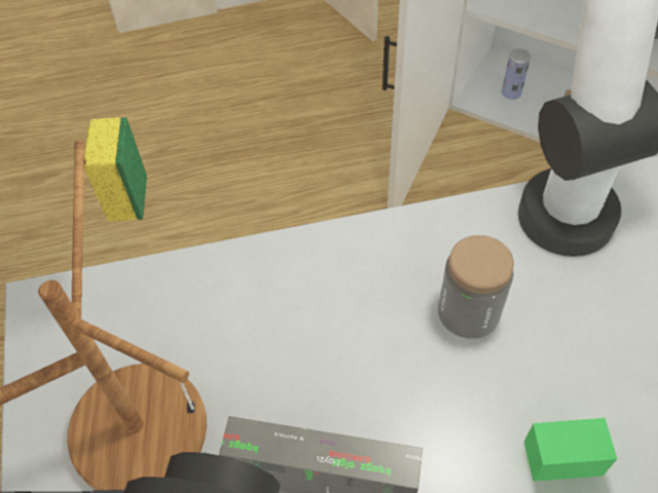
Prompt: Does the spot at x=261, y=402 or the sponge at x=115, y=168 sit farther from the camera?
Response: the spot at x=261, y=402

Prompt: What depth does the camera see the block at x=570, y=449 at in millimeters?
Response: 732mm

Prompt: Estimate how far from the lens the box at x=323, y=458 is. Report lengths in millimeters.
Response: 696mm

